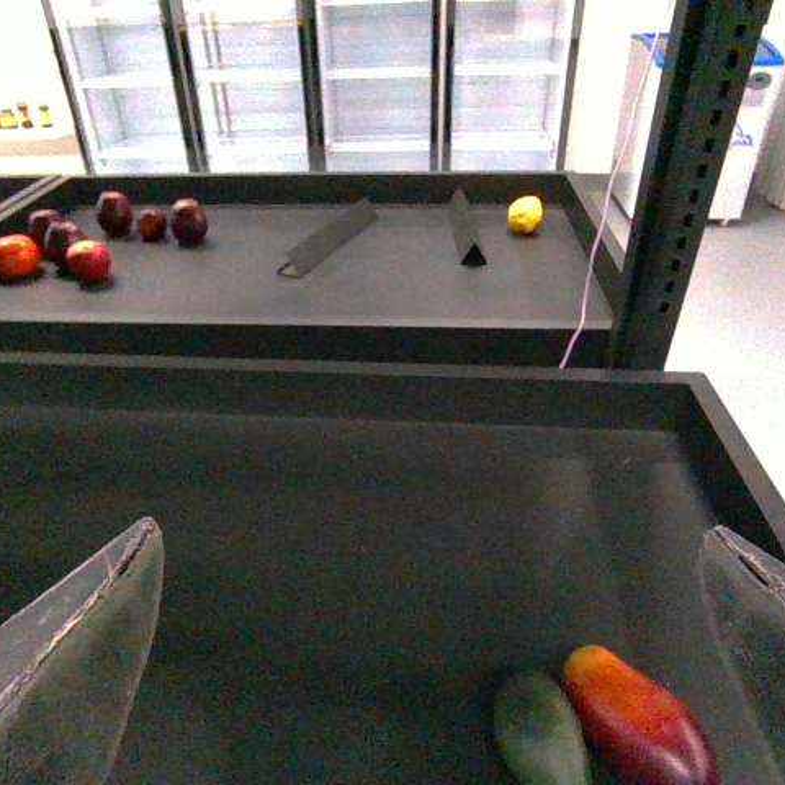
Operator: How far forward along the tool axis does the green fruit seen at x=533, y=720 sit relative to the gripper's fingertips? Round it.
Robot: About 20 centimetres.
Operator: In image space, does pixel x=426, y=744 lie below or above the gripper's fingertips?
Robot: Below.
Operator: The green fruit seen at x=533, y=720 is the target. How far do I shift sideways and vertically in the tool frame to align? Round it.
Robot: Right by 10 centimetres and down by 34 centimetres.
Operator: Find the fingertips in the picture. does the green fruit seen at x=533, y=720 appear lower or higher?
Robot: Lower.
